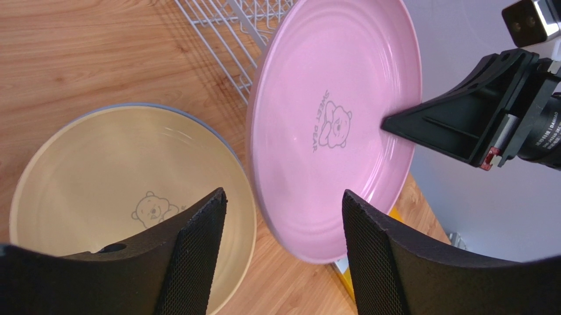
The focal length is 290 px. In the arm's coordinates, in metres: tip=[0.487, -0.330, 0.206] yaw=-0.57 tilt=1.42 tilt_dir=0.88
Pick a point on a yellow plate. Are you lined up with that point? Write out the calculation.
Yellow plate: at (135, 161)
Spot straight below the gripper: (265, 204)
Offset right in the picture ≈ -0.052 m
Offset up in the picture ≈ 0.082 m
Picture right, in the arm's axes = (cos(yaw), sin(yaw)) = (cos(-0.57), sin(-0.57)) = (0.842, -0.540)
Picture up, in the arm's axes = (-sin(yaw), cos(yaw)) = (0.540, 0.842)
Move = offset right × picture right + offset up × picture up = -0.052 × (0.842, -0.540) + 0.082 × (0.540, 0.842) = (0.000, 0.097) m
Goal = tip + move = (0.487, -0.330) + (0.000, 0.097) = (0.487, -0.233) m
Distance to move = √(0.000² + 0.097²) = 0.097 m
Lined up (within 0.02 m)? 0.097 ≥ 0.02, so no
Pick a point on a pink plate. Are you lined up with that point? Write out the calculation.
Pink plate: at (338, 77)
Spot straight below the gripper: (265, 204)
Offset right in the picture ≈ 0.036 m
Offset up in the picture ≈ 0.096 m
Picture right, in the arm's axes = (cos(yaw), sin(yaw)) = (cos(-0.57), sin(-0.57)) = (0.842, -0.540)
Picture up, in the arm's axes = (-sin(yaw), cos(yaw)) = (0.540, 0.842)
Move = offset right × picture right + offset up × picture up = 0.036 × (0.842, -0.540) + 0.096 × (0.540, 0.842) = (0.082, 0.061) m
Goal = tip + move = (0.487, -0.330) + (0.082, 0.061) = (0.569, -0.269) m
Distance to move = √(0.082² + 0.061²) = 0.102 m
Lined up (within 0.02 m)? 0.102 ≥ 0.02, so no
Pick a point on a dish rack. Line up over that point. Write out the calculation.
Dish rack: at (217, 15)
Spot straight below the gripper: (265, 204)
Offset right in the picture ≈ -0.002 m
Offset up in the picture ≈ 0.353 m
Picture right, in the arm's axes = (cos(yaw), sin(yaw)) = (cos(-0.57), sin(-0.57)) = (0.842, -0.540)
Picture up, in the arm's axes = (-sin(yaw), cos(yaw)) = (0.540, 0.842)
Move = offset right × picture right + offset up × picture up = -0.002 × (0.842, -0.540) + 0.353 × (0.540, 0.842) = (0.189, 0.298) m
Goal = tip + move = (0.487, -0.330) + (0.189, 0.298) = (0.676, -0.032) m
Distance to move = √(0.189² + 0.298²) = 0.353 m
Already lined up (within 0.02 m)? 0.353 ≥ 0.02, so no
